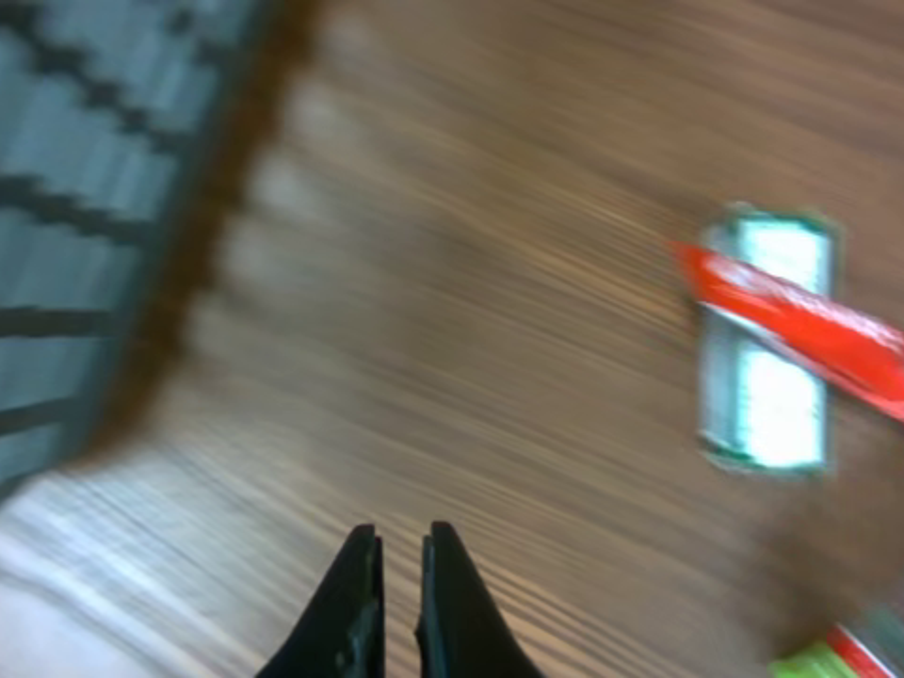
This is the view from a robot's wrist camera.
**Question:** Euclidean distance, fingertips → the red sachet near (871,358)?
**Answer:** Around 209 millimeters.

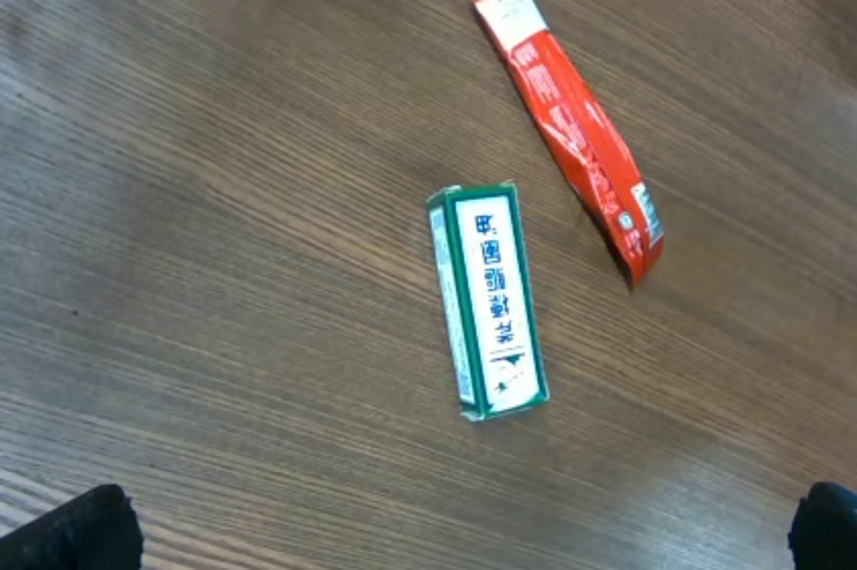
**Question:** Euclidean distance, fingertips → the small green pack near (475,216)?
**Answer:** Around 187 millimeters.

